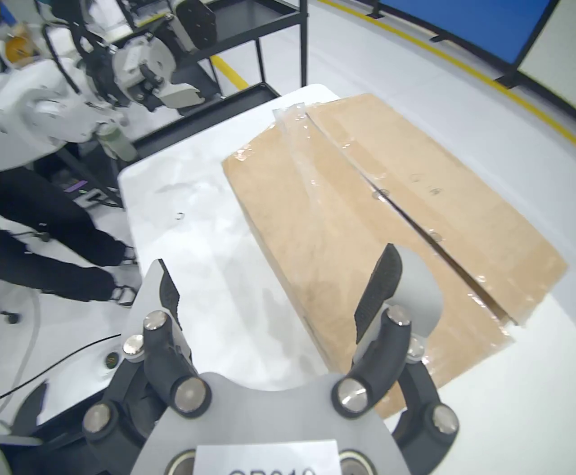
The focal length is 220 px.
> What depth does the camera see the point at [281, 39] at? Write numbers in words.
two hundred centimetres
> Who is nearer to the camera, the point at [124, 404] or the point at [254, 11]?
the point at [124, 404]
> What's the z-distance of the point at [165, 114] from the camera? Write numbers in words.
one hundred fifty-eight centimetres
> Quick check: how far is the point at [124, 404] from the point at [230, 89]? Write numbers in words.
two hundred nine centimetres
> Find the real distance, not the image one, between the point at [53, 332] and the point at [165, 114]. Write numbers in words.
one hundred fifty-five centimetres
> The point at [212, 143] closer than the point at [230, 89]? Write 1 for yes and 0 for no.
1
> Not the pixel distance, the real one: how far is the point at [254, 11] from the point at [281, 39]? Write numbers in words.
one hundred eighty-one centimetres
